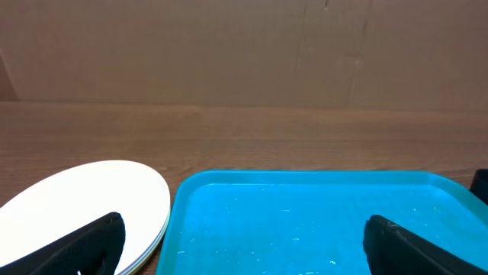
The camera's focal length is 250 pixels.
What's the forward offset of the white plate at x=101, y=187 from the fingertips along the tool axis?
Still 18.9 centimeters.
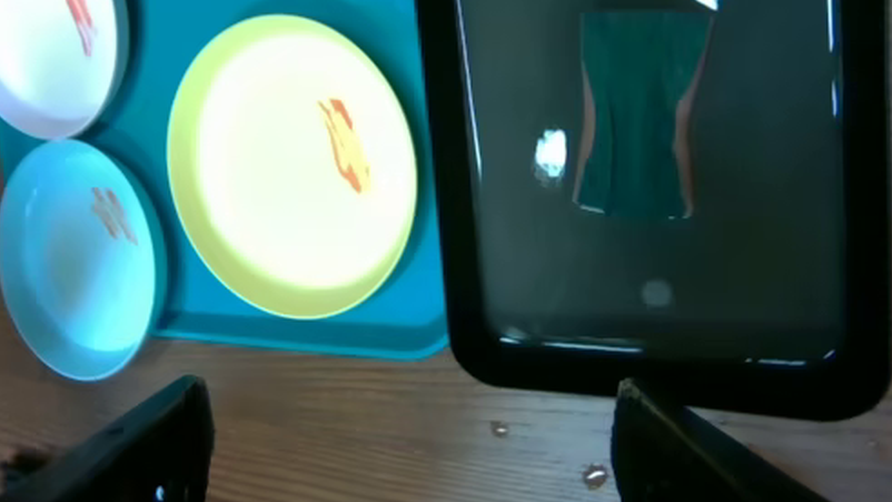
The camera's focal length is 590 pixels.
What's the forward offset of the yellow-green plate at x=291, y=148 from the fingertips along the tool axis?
Still 28.2 centimeters.
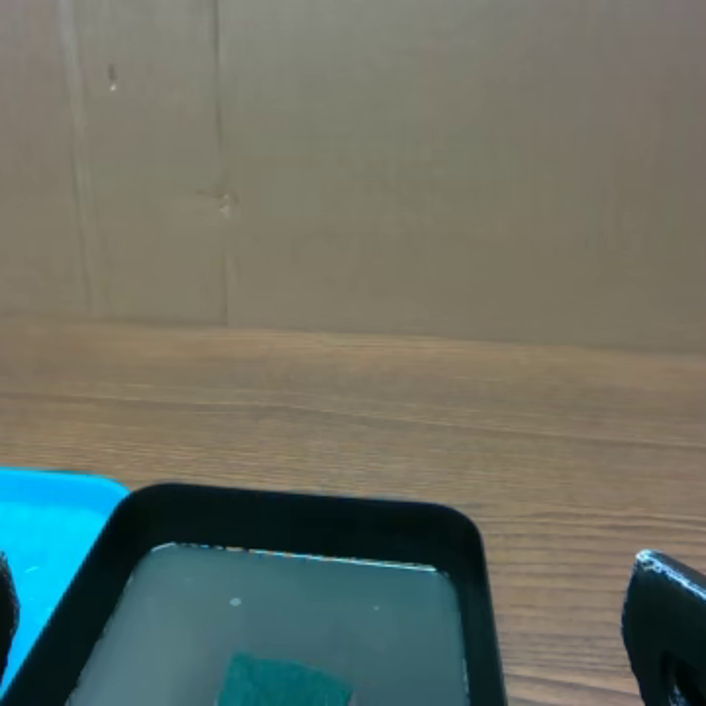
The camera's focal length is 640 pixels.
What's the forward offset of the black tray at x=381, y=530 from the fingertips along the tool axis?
Still 19.7 centimeters.
